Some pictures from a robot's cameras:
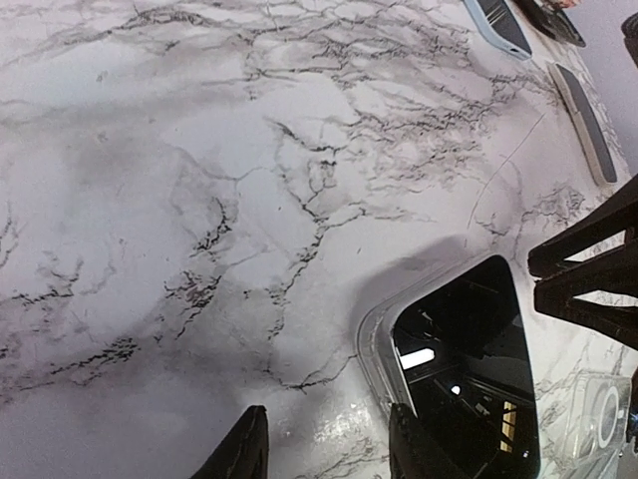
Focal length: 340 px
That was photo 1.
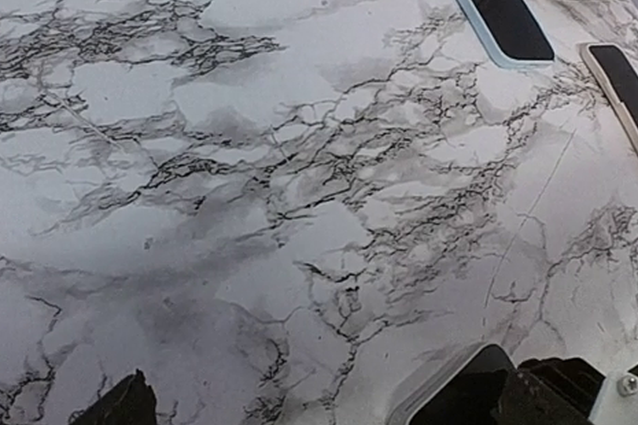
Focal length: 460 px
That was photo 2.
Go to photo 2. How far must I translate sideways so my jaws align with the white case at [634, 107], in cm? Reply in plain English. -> Something like 29.3 cm to the right.
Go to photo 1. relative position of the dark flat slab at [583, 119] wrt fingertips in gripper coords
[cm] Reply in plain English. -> Approximately 27.5 cm to the right, 9.7 cm up and 24.0 cm forward.
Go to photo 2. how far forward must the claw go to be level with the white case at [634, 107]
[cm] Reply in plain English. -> 29.6 cm along the approach axis.
